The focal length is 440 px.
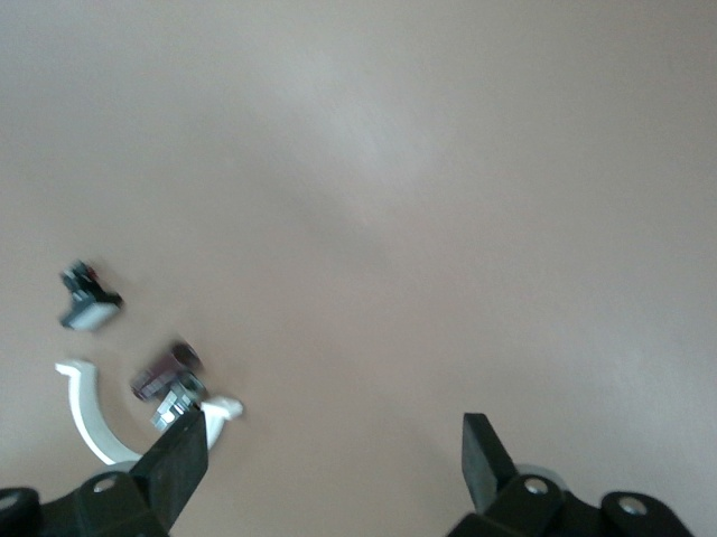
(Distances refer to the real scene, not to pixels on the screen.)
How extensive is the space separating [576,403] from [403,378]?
0.140 m

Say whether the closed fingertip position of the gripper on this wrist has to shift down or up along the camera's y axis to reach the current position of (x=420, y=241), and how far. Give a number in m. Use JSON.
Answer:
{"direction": "up", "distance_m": 0.090}

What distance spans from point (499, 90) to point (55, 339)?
19.92 inches

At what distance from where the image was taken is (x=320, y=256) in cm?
39.3

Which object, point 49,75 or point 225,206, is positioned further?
point 49,75

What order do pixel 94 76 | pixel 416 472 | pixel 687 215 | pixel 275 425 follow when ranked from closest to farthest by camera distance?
pixel 687 215 → pixel 416 472 → pixel 275 425 → pixel 94 76

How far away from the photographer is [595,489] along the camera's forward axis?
13.55 inches

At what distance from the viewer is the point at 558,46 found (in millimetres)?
344

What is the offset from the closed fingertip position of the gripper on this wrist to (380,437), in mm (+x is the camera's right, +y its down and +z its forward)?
(27, 84, 219)

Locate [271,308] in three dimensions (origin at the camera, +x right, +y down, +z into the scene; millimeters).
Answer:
(-84, 33, 405)

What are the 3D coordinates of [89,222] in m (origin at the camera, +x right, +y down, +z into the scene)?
(-0.285, -0.054, 0.450)

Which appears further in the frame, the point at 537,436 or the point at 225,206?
the point at 225,206

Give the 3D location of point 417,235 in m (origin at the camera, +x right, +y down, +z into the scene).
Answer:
(0.047, -0.032, 0.373)

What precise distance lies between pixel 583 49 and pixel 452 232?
175 millimetres

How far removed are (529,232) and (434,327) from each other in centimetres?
11.1

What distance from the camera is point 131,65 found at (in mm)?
435

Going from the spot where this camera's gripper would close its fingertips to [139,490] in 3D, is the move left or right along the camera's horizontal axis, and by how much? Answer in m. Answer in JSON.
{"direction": "left", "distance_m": 0.043}

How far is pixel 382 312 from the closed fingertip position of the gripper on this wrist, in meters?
0.220

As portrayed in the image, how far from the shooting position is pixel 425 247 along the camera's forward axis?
1.218 ft

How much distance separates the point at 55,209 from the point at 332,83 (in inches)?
12.81

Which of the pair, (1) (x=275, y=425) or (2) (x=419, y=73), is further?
(1) (x=275, y=425)

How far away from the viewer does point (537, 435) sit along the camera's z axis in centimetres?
35.3

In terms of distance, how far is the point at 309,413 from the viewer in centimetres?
39.8

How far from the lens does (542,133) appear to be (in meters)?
0.348

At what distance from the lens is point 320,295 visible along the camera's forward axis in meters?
0.393

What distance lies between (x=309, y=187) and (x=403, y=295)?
130mm

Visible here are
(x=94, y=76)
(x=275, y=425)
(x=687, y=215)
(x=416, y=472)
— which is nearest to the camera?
(x=687, y=215)
